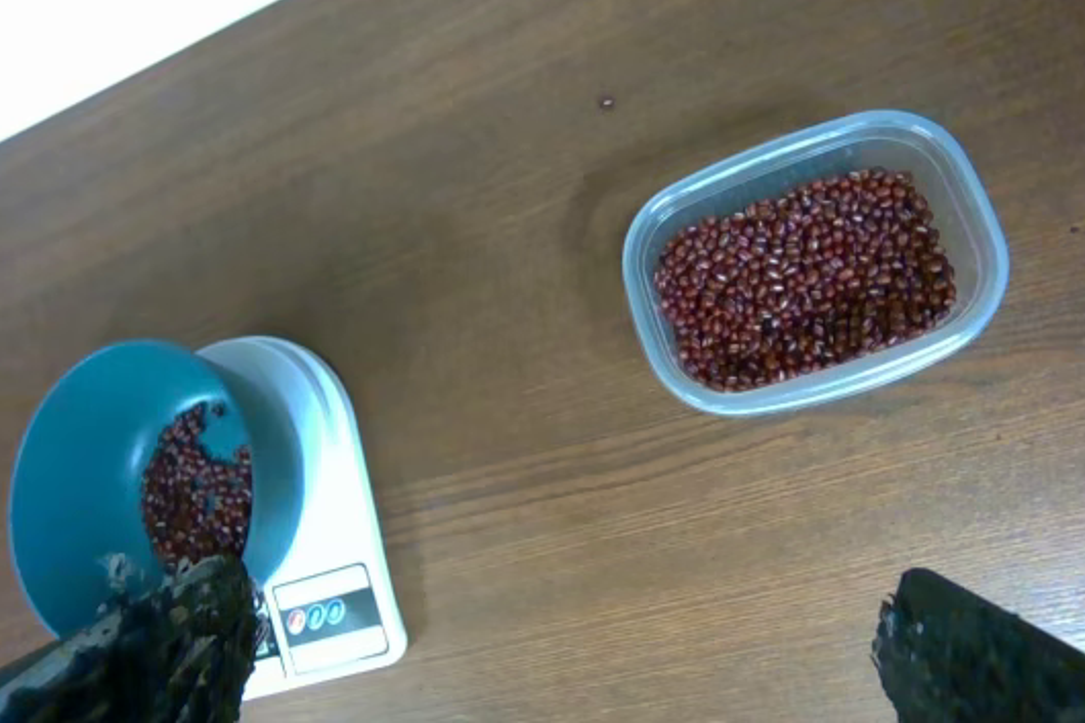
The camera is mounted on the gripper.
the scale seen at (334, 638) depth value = 39 cm
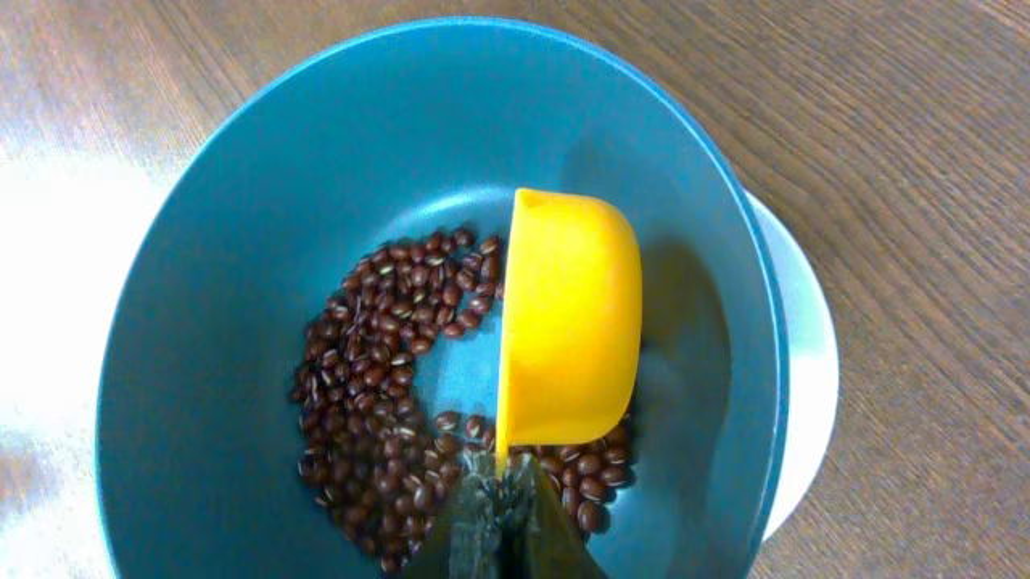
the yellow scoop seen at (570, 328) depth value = 11 cm
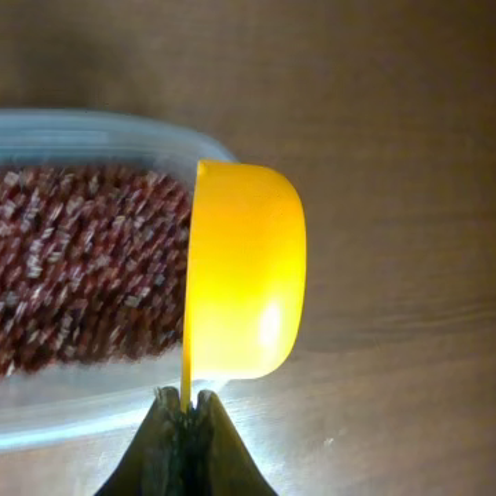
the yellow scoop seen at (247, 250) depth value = 11 cm
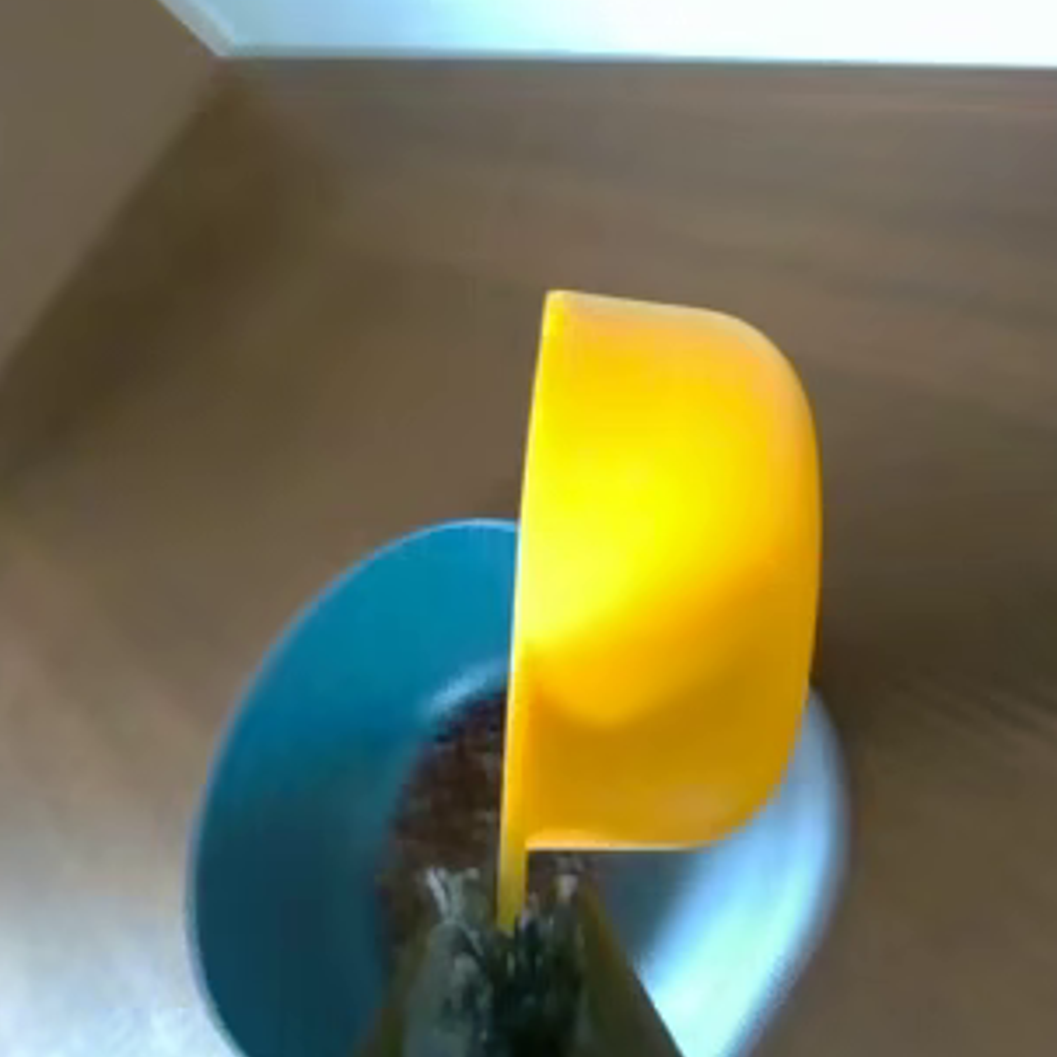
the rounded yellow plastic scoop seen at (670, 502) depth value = 11 cm
